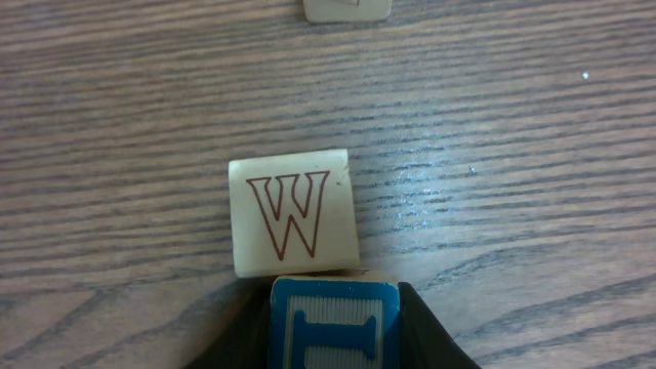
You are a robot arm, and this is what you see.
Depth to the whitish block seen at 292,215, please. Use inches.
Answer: about 3.2 in
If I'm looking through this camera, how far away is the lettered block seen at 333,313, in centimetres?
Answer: about 7.6 cm
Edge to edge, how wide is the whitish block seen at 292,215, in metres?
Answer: about 0.030 m
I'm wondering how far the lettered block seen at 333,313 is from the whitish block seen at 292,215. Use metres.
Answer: about 0.024 m
